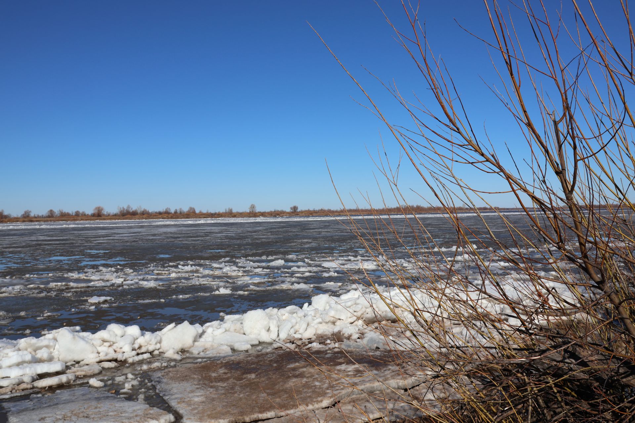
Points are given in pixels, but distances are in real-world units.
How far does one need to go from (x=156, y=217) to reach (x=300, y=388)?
207ft

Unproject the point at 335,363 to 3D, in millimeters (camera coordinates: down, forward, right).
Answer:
(1343, 3764, 156)

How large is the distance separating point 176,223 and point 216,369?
1465 inches

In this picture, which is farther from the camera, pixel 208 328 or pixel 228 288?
pixel 228 288

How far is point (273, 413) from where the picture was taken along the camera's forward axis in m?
2.84

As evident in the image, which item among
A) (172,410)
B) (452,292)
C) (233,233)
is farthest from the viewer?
(233,233)

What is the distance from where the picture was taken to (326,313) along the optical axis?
5.20 meters

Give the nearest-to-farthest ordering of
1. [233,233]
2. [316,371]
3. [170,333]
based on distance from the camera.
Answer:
[316,371] < [170,333] < [233,233]

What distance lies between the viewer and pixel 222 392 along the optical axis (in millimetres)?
3211

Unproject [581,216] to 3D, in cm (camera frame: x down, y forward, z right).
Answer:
(2, 151, 93)

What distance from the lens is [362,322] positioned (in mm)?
5008

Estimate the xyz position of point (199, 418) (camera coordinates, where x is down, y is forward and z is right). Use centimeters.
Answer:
(137, 281, -78)

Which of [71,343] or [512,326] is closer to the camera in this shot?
[512,326]

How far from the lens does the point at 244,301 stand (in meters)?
6.91

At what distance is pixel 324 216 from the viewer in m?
55.2

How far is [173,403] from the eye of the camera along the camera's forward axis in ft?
10.0

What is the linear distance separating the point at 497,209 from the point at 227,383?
2.49 m

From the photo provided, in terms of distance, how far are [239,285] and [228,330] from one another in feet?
11.5

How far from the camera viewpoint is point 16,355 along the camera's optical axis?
12.2 feet

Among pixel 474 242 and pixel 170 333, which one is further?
pixel 474 242

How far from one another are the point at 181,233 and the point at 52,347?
20.4 metres

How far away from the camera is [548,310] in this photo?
1.51 m

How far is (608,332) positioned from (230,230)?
2555cm
